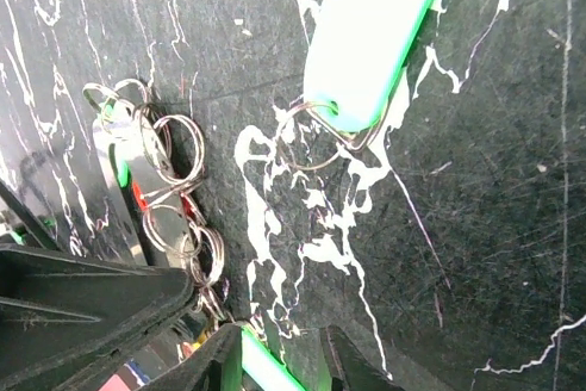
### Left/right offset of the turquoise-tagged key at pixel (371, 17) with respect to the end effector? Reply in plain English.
It comes to 0.8 inches to the right.

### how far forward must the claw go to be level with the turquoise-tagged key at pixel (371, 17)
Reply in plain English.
Around 0.7 inches to go.

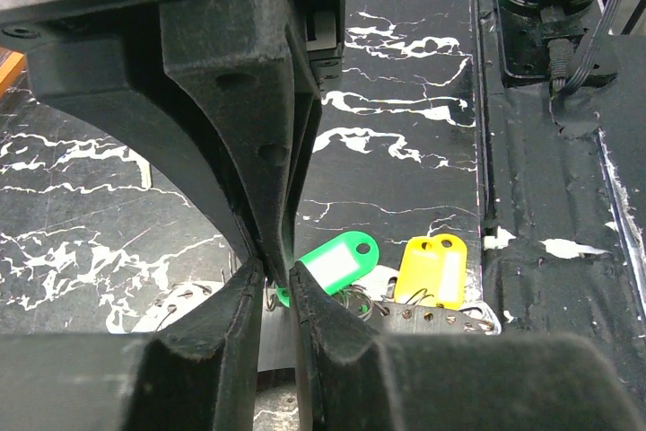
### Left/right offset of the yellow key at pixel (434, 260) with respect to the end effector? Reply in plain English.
It comes to 3.4 inches to the right.

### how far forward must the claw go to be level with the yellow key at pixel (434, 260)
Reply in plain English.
Around 1.4 inches to go.

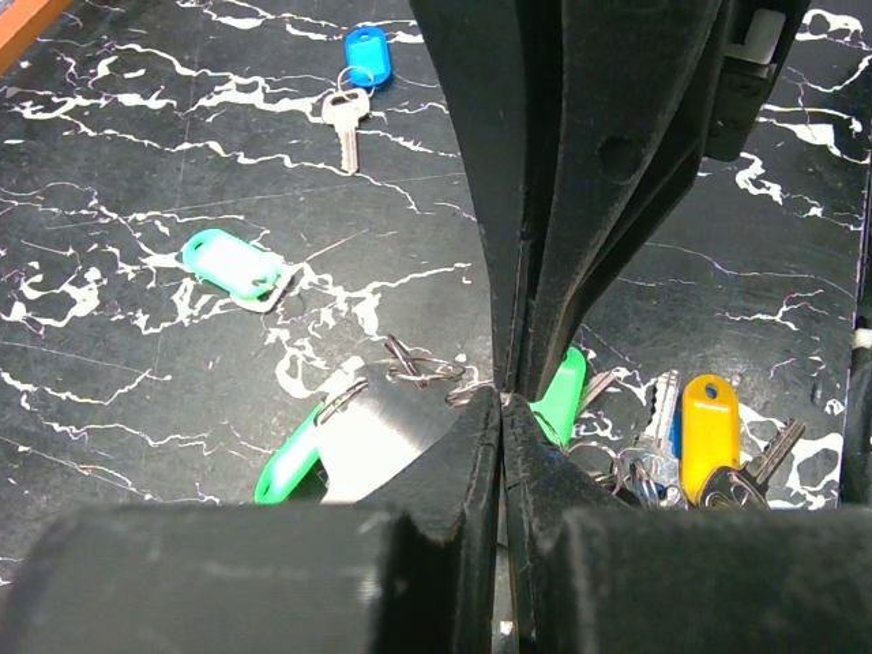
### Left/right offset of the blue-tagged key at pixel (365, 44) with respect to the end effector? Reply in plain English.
It comes to 2.9 inches to the left.

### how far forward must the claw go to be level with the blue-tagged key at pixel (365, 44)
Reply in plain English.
Around 9.1 inches to go.

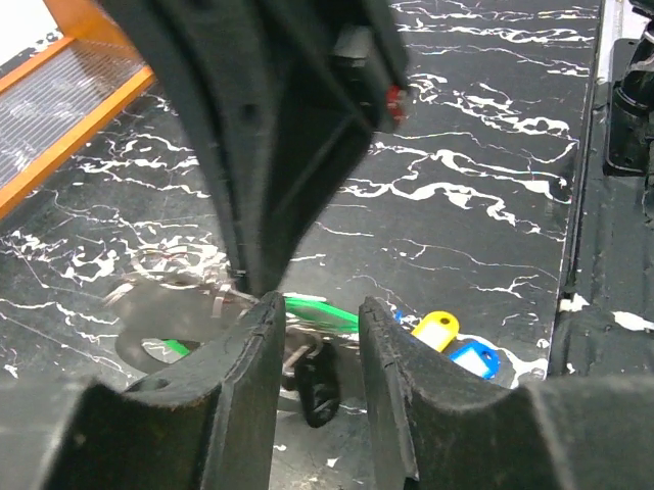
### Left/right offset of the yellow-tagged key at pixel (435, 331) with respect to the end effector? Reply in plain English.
It comes to 2.7 inches to the right.

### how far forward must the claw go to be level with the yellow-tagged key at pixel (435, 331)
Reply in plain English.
Around 2.0 inches to go.

